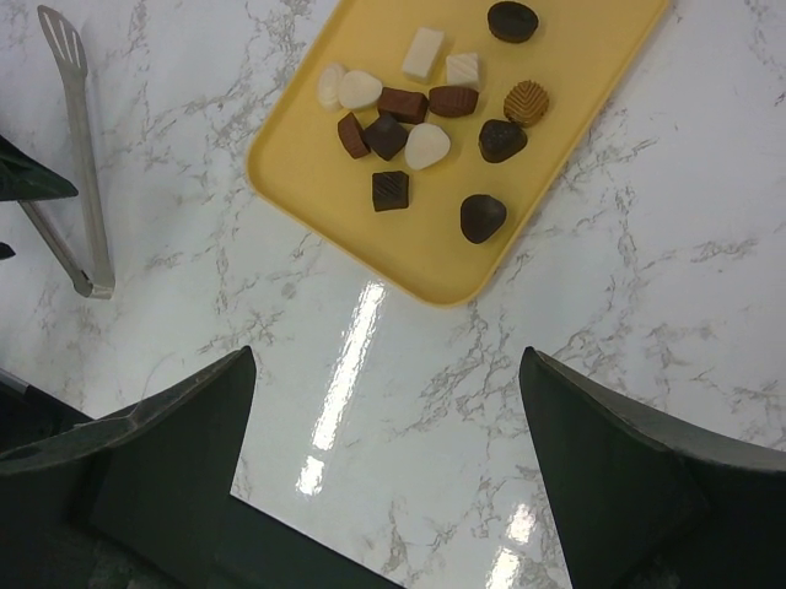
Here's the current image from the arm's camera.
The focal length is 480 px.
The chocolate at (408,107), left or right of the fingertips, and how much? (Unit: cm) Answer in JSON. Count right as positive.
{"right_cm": 1.7}
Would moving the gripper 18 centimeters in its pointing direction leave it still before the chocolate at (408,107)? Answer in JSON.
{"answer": true}
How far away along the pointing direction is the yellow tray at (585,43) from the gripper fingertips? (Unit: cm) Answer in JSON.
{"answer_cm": 27.8}
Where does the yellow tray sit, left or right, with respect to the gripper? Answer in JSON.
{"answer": "right"}
